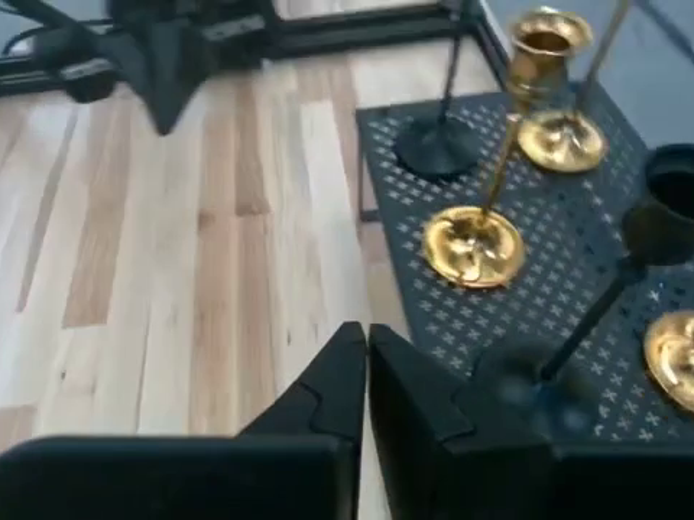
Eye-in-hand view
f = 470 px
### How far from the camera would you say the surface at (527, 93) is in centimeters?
about 21.5 centimetres

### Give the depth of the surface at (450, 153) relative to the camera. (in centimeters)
about 36.0 centimetres

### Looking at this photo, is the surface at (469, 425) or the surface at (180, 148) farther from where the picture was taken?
the surface at (180, 148)

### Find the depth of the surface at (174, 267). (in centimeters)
about 48.0 centimetres

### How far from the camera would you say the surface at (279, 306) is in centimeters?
about 45.5 centimetres

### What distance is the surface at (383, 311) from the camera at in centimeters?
about 45.2 centimetres

